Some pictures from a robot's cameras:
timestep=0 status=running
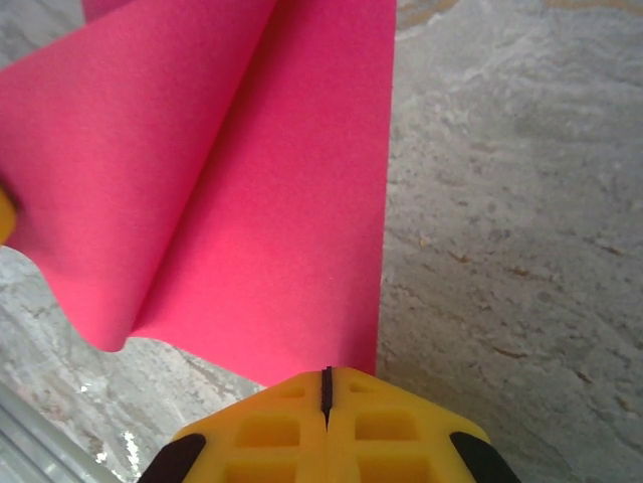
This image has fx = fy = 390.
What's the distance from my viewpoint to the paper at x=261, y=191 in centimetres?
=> 9.7
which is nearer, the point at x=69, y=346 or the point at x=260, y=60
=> point at x=260, y=60
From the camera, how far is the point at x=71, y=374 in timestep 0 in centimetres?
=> 19.0
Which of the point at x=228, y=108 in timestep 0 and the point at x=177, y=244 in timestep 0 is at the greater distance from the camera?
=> point at x=177, y=244 in timestep 0
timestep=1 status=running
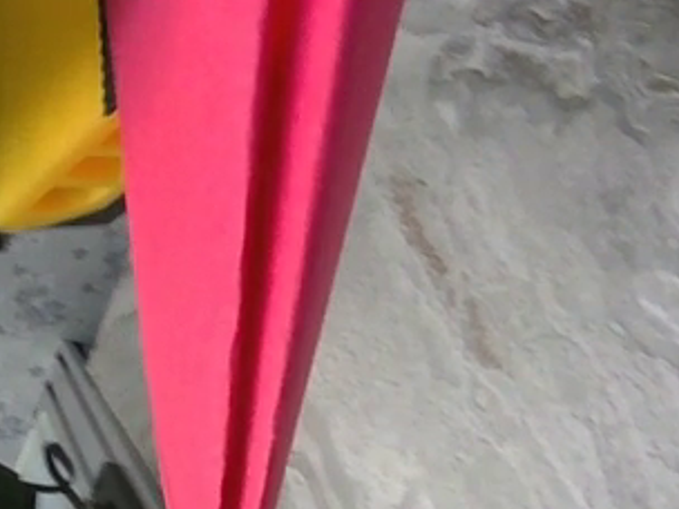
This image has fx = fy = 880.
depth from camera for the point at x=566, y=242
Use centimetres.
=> 32.2
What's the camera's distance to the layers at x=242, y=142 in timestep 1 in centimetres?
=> 5.8
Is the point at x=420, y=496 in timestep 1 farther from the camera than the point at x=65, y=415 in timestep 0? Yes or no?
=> Yes
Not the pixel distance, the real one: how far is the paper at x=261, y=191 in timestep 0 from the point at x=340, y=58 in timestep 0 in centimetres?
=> 3.6
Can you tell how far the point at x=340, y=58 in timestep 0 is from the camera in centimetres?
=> 7.8
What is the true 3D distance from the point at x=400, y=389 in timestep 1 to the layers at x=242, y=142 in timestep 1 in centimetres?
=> 31.7
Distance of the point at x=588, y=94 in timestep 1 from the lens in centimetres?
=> 33.7
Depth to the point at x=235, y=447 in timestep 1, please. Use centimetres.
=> 6.2
